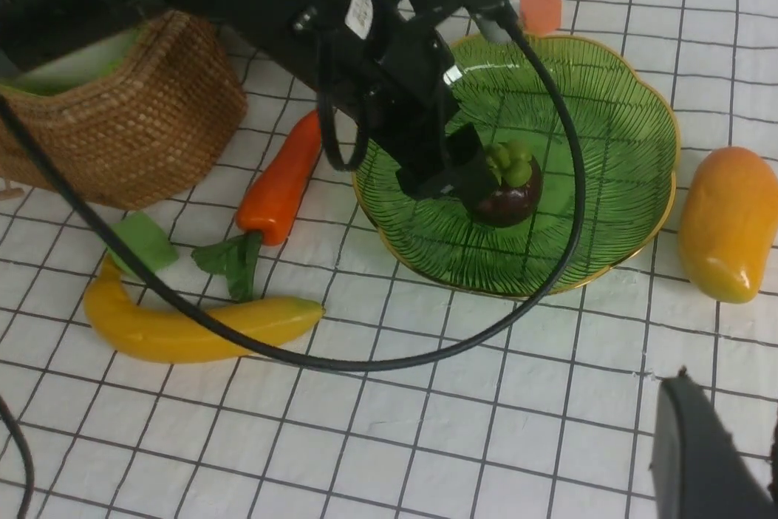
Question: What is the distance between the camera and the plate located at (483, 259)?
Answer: 51.4 centimeters.

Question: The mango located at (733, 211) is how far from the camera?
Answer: 45.5 centimeters.

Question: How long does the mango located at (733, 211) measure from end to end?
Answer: 10.9 centimeters.

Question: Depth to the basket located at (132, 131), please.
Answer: 49.2 centimeters.

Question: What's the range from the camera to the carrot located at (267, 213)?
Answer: 51.1 centimeters.

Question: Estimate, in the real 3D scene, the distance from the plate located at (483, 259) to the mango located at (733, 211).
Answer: 18.1 centimeters.

